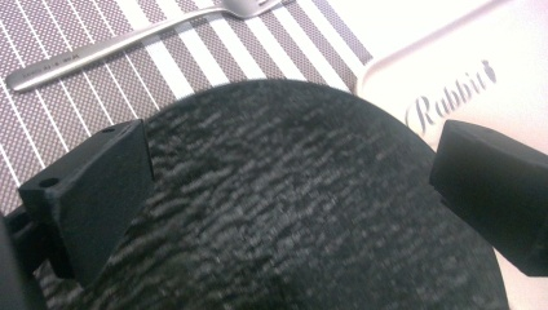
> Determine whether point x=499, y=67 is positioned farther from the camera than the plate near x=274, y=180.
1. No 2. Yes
2.
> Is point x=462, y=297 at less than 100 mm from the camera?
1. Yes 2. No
2.
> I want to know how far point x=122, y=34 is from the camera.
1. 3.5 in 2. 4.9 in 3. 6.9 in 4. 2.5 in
3.
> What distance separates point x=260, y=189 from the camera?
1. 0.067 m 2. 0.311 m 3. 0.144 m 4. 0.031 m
3.
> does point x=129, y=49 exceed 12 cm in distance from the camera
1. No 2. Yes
2.
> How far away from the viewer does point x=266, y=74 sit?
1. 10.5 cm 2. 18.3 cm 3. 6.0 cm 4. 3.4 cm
2.
